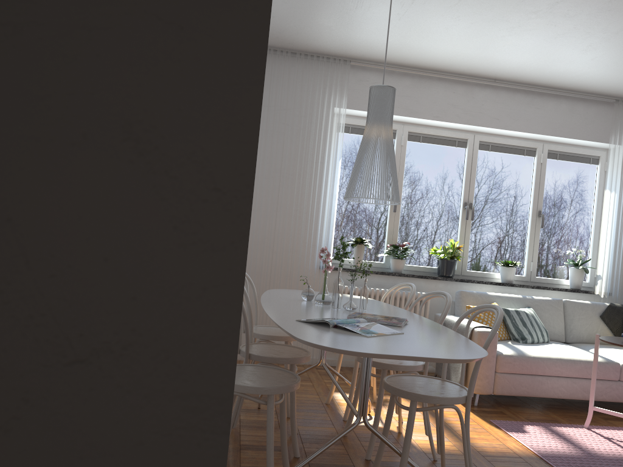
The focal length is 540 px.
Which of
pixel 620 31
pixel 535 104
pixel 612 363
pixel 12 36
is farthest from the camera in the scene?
pixel 535 104

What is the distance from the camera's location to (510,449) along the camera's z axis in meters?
3.28

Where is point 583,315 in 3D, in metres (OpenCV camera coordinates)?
(2.55, 0.69, 5.06)

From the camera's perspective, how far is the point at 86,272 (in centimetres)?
32

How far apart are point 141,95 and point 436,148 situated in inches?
215

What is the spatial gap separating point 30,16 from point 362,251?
4.90 m

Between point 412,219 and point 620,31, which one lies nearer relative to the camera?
point 620,31

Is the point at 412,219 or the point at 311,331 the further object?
the point at 412,219

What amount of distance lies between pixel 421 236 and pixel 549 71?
1.91 m

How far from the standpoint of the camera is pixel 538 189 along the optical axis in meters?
5.63

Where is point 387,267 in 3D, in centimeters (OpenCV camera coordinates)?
(76, 25, 542)

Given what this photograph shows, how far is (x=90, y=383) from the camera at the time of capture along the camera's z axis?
318 mm

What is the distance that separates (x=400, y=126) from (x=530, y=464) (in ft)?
11.2

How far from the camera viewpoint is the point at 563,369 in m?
4.21

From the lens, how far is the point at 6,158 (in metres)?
0.31

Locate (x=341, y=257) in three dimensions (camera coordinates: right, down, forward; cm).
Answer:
(17, 8, 305)

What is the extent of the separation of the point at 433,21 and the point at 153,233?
4268mm

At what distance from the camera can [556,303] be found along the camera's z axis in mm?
5079

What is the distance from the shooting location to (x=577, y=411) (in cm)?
433

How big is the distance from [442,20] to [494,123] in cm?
158

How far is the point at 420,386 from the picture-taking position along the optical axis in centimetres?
252

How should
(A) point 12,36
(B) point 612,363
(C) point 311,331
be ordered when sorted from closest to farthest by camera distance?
1. (A) point 12,36
2. (C) point 311,331
3. (B) point 612,363

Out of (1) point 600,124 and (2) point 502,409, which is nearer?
(2) point 502,409
